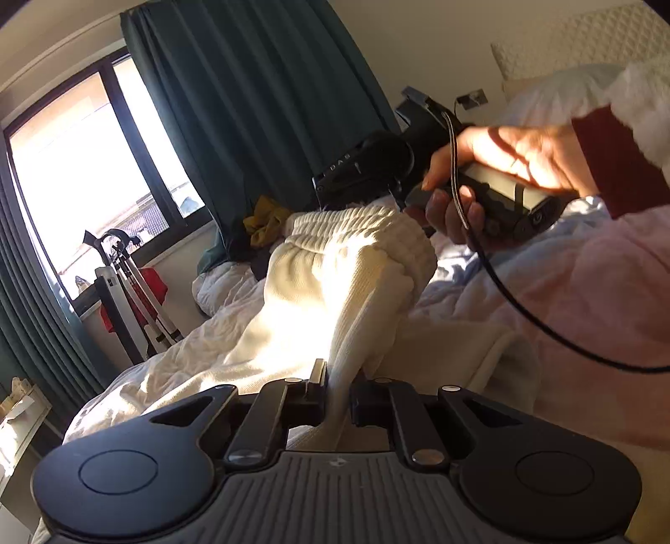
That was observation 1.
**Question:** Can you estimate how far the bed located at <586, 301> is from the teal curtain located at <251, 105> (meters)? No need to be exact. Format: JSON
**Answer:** {"value_m": 1.78}

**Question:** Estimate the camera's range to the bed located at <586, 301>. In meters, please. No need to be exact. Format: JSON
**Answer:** {"value_m": 0.21}

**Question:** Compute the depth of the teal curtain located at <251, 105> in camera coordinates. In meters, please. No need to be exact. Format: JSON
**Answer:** {"value_m": 1.47}

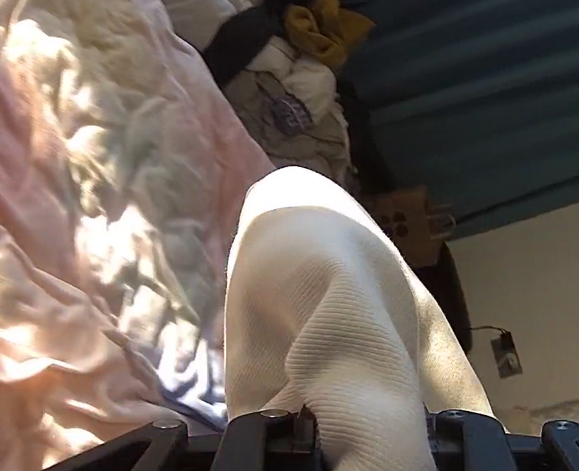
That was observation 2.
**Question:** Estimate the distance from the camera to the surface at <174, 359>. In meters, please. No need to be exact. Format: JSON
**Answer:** {"value_m": 0.44}

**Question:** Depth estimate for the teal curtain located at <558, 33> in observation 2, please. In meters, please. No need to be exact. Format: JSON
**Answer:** {"value_m": 1.47}

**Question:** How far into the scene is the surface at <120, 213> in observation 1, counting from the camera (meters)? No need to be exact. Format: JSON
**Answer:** {"value_m": 1.44}

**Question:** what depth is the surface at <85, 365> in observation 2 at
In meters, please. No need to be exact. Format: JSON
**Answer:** {"value_m": 0.33}

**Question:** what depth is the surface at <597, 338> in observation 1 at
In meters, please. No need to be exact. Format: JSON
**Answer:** {"value_m": 0.18}

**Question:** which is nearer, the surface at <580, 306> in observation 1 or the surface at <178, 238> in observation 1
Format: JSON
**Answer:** {"value": "surface at <580, 306> in observation 1"}

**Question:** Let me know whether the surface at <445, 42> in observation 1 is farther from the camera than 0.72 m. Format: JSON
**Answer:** {"value": true}

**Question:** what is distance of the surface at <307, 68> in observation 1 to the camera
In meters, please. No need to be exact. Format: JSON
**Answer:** {"value_m": 1.58}

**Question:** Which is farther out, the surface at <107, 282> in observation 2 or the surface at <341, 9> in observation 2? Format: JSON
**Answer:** {"value": "surface at <341, 9> in observation 2"}

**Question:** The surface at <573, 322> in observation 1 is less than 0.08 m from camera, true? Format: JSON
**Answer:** {"value": false}

